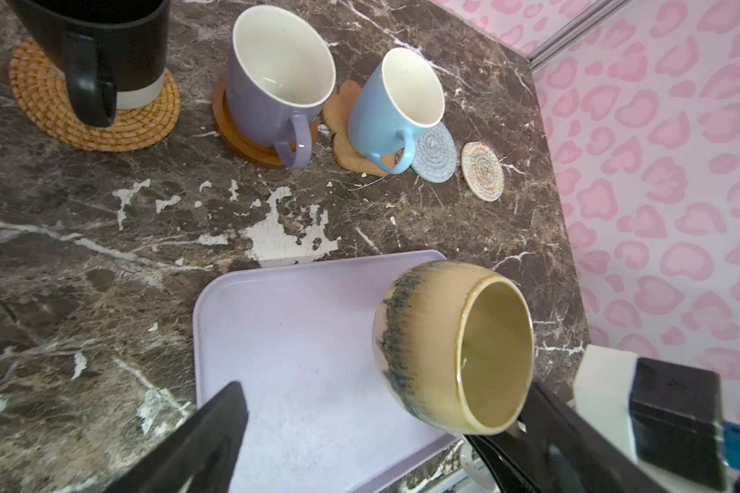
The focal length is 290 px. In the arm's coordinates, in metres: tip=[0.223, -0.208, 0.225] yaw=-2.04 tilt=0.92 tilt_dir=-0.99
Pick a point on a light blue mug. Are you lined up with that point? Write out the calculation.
Light blue mug: pixel (391, 108)
Going straight down, the gripper lands at: (250, 353)
Gap right in the picture ≈ 0.084 m
Gap up in the picture ≈ 0.212 m
Picture right, in the arm's axes = (cos(yaw), sin(yaw)) = (cos(-2.04), sin(-2.04)) = (-0.452, -0.892)
Picture up, in the arm's axes = (-sin(yaw), cos(yaw)) = (0.892, -0.452)
Move = gap right * picture right + gap up * picture up = 0.084 * (-0.452, -0.892) + 0.212 * (0.892, -0.452) = (0.151, -0.171) m
Target = tip + move = (0.223, -0.208) + (0.151, -0.171) = (0.374, -0.379) m
Length of the move = sqrt(0.151^2 + (-0.171)^2) = 0.228 m
Lined up (within 0.02 m)? 0.228 >= 0.02, so no
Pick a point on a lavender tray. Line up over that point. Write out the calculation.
Lavender tray: pixel (284, 321)
Going straight down, the gripper lands at: (250, 353)
Gap right in the picture ≈ 0.028 m
Gap up in the picture ≈ 0.026 m
Picture right, in the arm's axes = (cos(yaw), sin(yaw)) = (cos(-2.04), sin(-2.04)) = (-0.452, -0.892)
Picture up, in the arm's axes = (-sin(yaw), cos(yaw)) = (0.892, -0.452)
Move = gap right * picture right + gap up * picture up = 0.028 * (-0.452, -0.892) + 0.026 * (0.892, -0.452) = (0.011, -0.037) m
Target = tip + move = (0.223, -0.208) + (0.011, -0.037) = (0.234, -0.245) m
Length of the move = sqrt(0.011^2 + (-0.037)^2) = 0.039 m
Lined up before moving (within 0.02 m)? 0.039 >= 0.02, so no
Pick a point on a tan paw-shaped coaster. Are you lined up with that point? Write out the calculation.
Tan paw-shaped coaster: pixel (339, 104)
Going straight down, the gripper lands at: (250, 353)
Gap right in the picture ≈ 0.072 m
Gap up in the picture ≈ 0.278 m
Picture right, in the arm's axes = (cos(yaw), sin(yaw)) = (cos(-2.04), sin(-2.04)) = (-0.452, -0.892)
Picture up, in the arm's axes = (-sin(yaw), cos(yaw)) = (0.892, -0.452)
Move = gap right * picture right + gap up * picture up = 0.072 * (-0.452, -0.892) + 0.278 * (0.892, -0.452) = (0.215, -0.190) m
Target = tip + move = (0.223, -0.208) + (0.215, -0.190) = (0.438, -0.398) m
Length of the move = sqrt(0.215^2 + (-0.190)^2) = 0.287 m
Lined up (within 0.02 m)? 0.287 >= 0.02, so no
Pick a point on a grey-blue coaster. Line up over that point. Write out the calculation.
Grey-blue coaster: pixel (435, 158)
Going straight down, the gripper lands at: (250, 353)
Gap right in the picture ≈ 0.235 m
Gap up in the picture ≈ 0.254 m
Picture right, in the arm's axes = (cos(yaw), sin(yaw)) = (cos(-2.04), sin(-2.04)) = (-0.452, -0.892)
Picture up, in the arm's axes = (-sin(yaw), cos(yaw)) = (0.892, -0.452)
Move = gap right * picture right + gap up * picture up = 0.235 * (-0.452, -0.892) + 0.254 * (0.892, -0.452) = (0.120, -0.324) m
Target = tip + move = (0.223, -0.208) + (0.120, -0.324) = (0.343, -0.532) m
Length of the move = sqrt(0.120^2 + (-0.324)^2) = 0.346 m
Lined up before moving (within 0.02 m)? 0.346 >= 0.02, so no
